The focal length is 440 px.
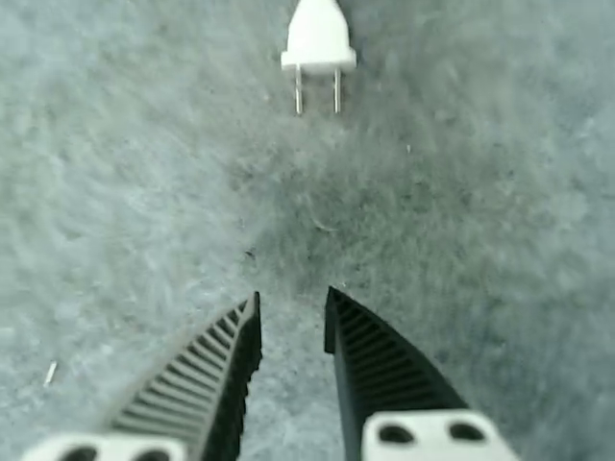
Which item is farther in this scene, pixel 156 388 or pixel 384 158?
pixel 384 158

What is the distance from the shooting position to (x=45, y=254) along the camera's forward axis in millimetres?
125

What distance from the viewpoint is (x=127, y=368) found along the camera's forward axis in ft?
0.415

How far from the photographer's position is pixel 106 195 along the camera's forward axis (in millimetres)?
124

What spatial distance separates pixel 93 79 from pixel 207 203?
0.151 ft

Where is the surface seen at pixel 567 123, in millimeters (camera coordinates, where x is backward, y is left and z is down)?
(-118, -73, -28)

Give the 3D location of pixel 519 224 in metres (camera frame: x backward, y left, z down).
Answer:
(-0.122, -0.061, -0.001)

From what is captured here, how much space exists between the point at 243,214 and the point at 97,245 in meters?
0.043

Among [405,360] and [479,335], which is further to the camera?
[479,335]

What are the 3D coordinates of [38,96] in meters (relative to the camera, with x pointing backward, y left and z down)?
(-0.122, 0.072, -0.036)

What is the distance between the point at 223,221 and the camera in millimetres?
124

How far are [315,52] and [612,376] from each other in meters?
0.121

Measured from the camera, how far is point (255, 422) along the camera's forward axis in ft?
0.412

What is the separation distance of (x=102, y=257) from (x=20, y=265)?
0.94 inches

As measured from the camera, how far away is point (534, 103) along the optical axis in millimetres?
118

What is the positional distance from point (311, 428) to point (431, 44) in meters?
0.112

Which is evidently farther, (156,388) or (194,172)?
(194,172)

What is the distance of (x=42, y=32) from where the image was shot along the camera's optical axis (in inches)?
4.74

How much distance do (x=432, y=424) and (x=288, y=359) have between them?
58 mm

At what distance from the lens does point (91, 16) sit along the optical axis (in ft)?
0.392

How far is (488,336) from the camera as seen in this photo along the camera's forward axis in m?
0.123
